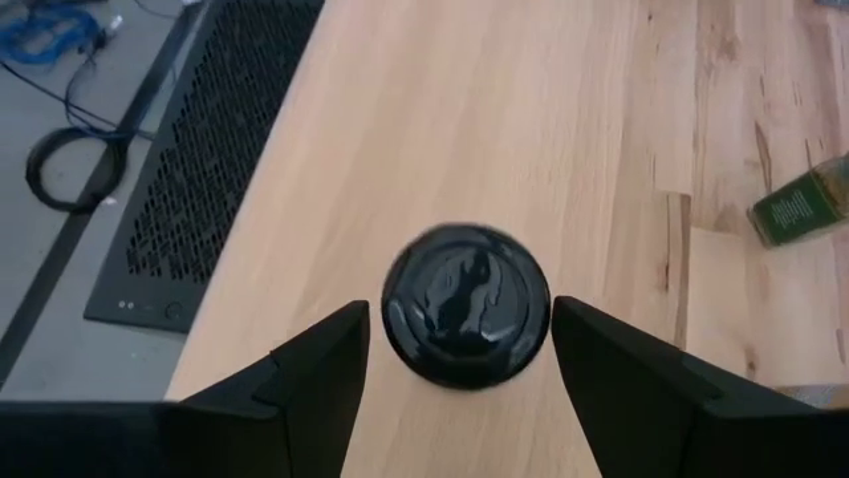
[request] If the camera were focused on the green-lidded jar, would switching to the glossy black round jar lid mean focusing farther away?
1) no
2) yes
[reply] 1
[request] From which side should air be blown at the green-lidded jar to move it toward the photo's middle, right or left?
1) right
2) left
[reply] 1
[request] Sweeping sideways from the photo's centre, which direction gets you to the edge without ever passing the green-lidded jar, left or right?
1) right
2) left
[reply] 2
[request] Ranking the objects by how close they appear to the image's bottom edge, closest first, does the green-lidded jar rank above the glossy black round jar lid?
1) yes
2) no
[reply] 2
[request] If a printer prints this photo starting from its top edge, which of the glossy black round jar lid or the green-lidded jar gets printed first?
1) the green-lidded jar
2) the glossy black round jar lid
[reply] 1
